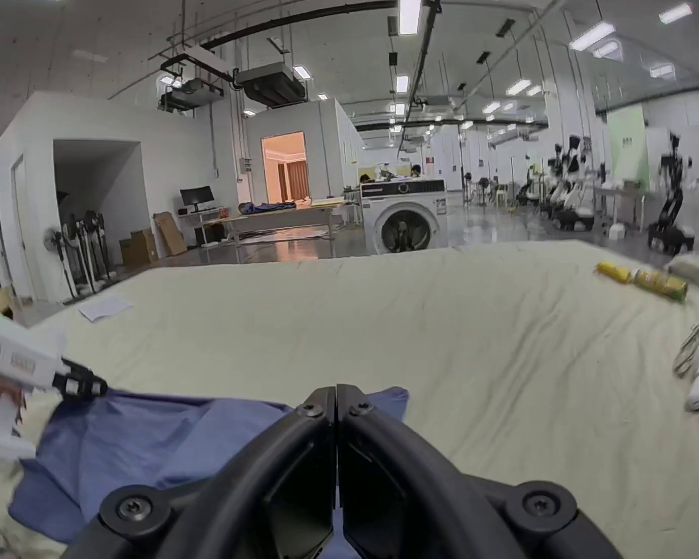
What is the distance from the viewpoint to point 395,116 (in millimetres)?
7365

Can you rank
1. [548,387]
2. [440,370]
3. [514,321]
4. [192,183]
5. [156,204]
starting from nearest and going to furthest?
[548,387], [440,370], [514,321], [156,204], [192,183]

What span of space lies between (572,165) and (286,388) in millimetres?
5184

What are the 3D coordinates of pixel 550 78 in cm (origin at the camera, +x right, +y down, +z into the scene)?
(478.8, -461.1, 458.1)

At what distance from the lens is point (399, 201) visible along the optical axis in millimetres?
1888

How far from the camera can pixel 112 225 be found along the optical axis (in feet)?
15.028

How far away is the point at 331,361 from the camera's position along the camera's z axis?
1.449 feet

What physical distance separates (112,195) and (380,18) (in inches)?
294.13

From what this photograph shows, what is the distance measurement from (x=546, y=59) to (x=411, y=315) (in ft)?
26.017

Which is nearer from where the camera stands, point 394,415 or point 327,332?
point 394,415

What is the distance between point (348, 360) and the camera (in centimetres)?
44.3

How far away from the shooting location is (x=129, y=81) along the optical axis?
5208 mm

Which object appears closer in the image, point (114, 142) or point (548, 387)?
point (548, 387)

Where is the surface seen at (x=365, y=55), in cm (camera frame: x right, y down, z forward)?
(50.3, -642.4, 664.7)

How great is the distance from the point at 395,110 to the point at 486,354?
28.107ft

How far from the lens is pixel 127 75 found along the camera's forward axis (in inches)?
192.76

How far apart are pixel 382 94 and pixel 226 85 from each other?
4.568 meters

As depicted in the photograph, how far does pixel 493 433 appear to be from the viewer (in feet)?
0.867

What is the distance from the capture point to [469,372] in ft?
1.221

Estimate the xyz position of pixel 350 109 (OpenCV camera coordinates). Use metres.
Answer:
(0.057, -5.021, 7.560)

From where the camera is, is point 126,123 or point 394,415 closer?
point 394,415

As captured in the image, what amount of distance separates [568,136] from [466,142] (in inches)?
109.57

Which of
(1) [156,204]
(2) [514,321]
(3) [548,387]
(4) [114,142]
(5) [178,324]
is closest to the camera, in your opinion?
(3) [548,387]
